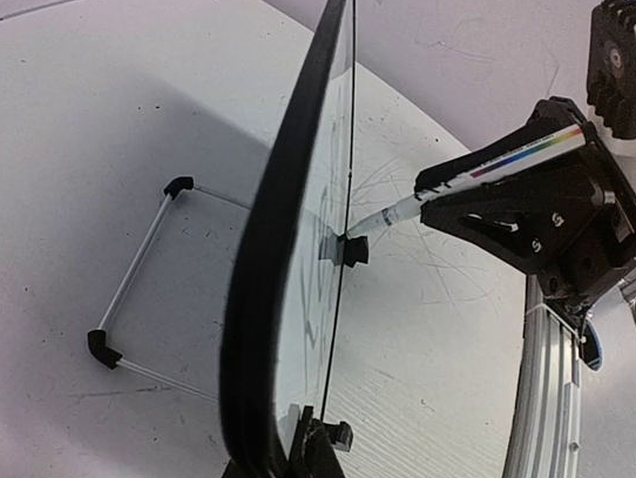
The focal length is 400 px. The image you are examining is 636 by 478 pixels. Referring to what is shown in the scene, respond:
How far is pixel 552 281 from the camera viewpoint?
0.19 metres

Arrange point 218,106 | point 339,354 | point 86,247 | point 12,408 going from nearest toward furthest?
point 12,408, point 86,247, point 339,354, point 218,106

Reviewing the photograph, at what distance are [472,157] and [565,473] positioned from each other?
354 millimetres

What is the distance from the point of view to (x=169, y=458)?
19.3cm

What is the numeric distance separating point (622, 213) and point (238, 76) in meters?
0.42

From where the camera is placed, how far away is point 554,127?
0.566 feet

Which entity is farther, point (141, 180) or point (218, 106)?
point (218, 106)

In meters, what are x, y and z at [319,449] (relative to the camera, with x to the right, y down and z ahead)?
(0.001, 0.045, 0.078)

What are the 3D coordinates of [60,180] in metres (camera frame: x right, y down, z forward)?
(-0.193, -0.044, 0.255)

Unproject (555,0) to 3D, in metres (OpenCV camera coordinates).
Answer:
(0.386, -0.370, 0.481)

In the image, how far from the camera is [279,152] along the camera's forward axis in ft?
0.19

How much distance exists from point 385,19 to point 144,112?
1.579ft

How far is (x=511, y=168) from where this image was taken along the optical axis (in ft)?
0.53

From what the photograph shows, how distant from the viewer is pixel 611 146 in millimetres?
142

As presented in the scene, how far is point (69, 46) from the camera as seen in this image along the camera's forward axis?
0.34 meters

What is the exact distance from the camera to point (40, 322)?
0.20m

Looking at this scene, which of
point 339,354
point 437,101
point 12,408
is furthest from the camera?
point 437,101

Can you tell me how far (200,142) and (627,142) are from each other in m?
0.33

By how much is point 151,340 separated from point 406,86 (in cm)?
61.4

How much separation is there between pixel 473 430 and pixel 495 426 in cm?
3.3

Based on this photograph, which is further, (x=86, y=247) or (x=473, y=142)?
(x=473, y=142)

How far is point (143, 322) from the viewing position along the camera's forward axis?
0.23 meters

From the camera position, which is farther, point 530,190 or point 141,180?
point 141,180
